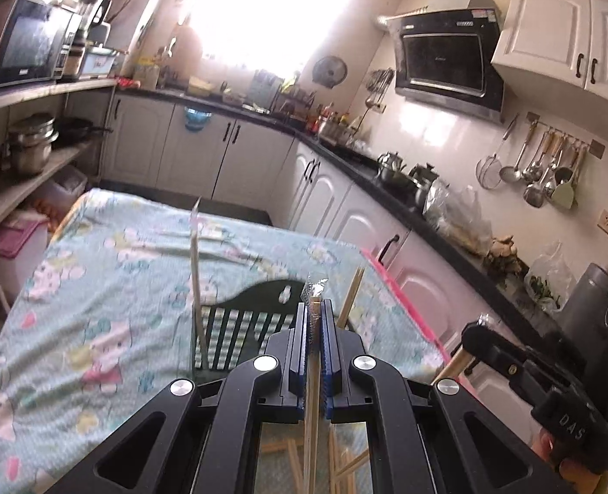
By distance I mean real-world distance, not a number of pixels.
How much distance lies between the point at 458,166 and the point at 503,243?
67.1 cm

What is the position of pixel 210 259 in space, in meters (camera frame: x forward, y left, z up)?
(0.480, 0.174, -0.024)

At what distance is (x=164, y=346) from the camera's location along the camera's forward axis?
0.29 metres

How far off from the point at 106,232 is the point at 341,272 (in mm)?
527

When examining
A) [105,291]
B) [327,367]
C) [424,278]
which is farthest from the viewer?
[424,278]

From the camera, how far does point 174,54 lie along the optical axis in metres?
1.47

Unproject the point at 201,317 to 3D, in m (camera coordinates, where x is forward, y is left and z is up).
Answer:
(0.230, 0.095, -0.066)

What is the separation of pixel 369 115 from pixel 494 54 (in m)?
1.29

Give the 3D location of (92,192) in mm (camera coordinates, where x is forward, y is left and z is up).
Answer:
(449, 470, 121)

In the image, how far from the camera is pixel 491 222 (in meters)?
1.00

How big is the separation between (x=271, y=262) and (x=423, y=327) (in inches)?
14.76

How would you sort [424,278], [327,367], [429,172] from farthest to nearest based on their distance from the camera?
[429,172]
[424,278]
[327,367]

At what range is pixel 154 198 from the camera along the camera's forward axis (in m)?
1.59

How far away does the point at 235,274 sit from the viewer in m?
0.47

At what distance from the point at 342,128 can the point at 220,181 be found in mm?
887

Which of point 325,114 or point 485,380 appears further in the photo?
point 325,114

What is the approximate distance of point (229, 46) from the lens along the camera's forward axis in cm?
166.5

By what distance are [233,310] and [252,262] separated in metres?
0.28

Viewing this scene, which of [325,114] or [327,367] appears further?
[325,114]

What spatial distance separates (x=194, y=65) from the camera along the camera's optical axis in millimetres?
1594

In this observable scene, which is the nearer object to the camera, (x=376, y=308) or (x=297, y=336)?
(x=297, y=336)

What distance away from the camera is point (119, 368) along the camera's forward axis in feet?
0.77

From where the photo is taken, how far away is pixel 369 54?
75.98 inches
